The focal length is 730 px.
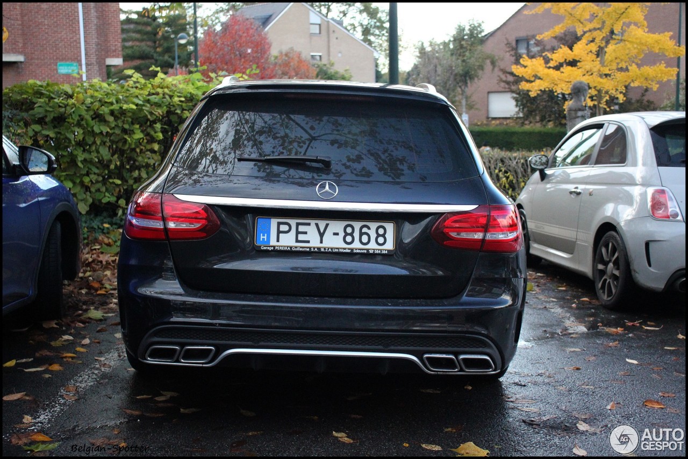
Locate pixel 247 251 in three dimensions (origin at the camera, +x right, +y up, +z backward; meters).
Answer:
(-0.42, -0.10, -3.21)

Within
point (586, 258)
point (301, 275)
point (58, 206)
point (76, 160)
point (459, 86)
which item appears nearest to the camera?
point (301, 275)

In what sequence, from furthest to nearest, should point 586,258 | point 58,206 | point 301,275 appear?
point 586,258, point 58,206, point 301,275

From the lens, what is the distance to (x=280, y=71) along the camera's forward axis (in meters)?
46.1

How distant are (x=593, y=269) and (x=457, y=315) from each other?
149 inches

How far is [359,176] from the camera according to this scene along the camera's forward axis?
10.7 ft

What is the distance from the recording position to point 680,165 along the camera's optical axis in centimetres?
585

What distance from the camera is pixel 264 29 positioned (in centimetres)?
6012

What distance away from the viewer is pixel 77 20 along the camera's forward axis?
30.8m

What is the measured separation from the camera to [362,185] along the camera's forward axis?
3229 millimetres

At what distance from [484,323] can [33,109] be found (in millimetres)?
6740

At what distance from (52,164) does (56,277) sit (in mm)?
836

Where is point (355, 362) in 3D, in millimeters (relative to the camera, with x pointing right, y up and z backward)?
(51, -585, -3217)

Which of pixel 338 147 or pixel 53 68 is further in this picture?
pixel 53 68

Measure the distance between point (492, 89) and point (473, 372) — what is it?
5396cm

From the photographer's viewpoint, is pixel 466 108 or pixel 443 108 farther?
pixel 466 108

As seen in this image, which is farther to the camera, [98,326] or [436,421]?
[98,326]

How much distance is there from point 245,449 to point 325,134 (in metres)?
1.45

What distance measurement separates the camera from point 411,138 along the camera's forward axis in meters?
3.44

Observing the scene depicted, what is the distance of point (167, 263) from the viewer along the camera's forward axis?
10.8 feet

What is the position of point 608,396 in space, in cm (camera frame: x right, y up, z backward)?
(147, -92, -407)

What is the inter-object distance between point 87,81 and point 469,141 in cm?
684

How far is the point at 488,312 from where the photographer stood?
10.8 feet
